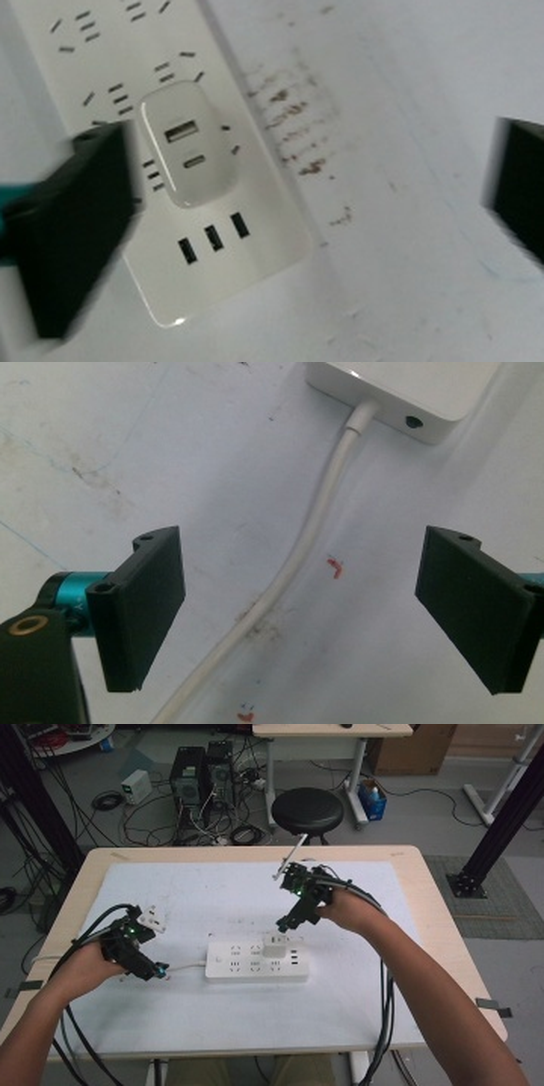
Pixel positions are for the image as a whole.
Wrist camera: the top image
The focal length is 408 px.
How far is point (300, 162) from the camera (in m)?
0.23
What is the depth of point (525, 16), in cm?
25.3
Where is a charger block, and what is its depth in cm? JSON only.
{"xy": [185, 151], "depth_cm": 20.0}
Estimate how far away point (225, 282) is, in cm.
19.5
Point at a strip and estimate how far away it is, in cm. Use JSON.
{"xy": [148, 93], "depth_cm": 20.2}
